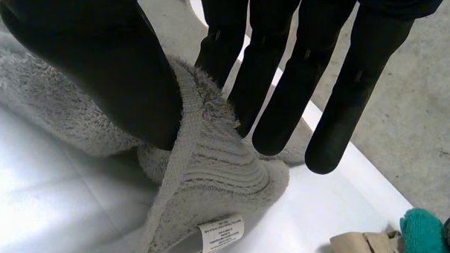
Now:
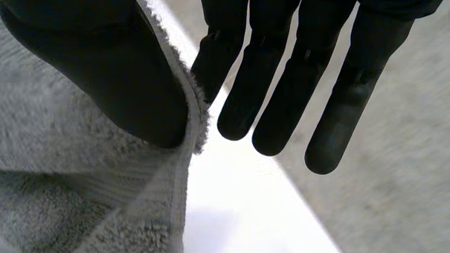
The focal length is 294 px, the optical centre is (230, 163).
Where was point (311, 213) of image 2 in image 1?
[377, 171]
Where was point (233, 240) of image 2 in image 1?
[312, 191]
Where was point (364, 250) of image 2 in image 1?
[443, 202]
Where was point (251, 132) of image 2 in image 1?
hidden
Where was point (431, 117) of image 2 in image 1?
out of view
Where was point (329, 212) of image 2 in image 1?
[398, 167]
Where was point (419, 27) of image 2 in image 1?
out of view
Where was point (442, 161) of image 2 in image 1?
out of view
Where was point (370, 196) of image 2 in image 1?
[444, 141]
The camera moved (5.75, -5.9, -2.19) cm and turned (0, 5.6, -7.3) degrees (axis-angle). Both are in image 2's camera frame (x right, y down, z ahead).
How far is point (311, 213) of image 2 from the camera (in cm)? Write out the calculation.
In image 1: (377, 171)
Lens distortion: small
With the camera's turn undone = (377, 171) rotated by (0, -5.6, 7.3) degrees = (341, 187)
Shift in x = 341 - 311 = 30 px
Pixels from centre = 341 - 230 = 111 px
Depth = (focal length * move right - pixels from centre * move ahead) / shift = (294 * 5.75 - 111 * (-2.19)) / 30 = (1690.5 - (-243.09)) / 30 = 1933.59 / 30 = 64.5 cm
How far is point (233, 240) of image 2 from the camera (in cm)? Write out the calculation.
In image 1: (312, 191)
Lens distortion: small
With the camera's turn undone = (312, 191) rotated by (0, -5.6, 7.3) degrees = (278, 199)
Shift in x = 278 - 233 = 45 px
Pixels from centre = 278 - 230 = 48 px
Depth = (focal length * move right - pixels from centre * move ahead) / shift = (294 * 5.75 - 48 * (-2.19)) / 45 = (1690.5 - (-105.12)) / 45 = 1795.62 / 45 = 39.9 cm
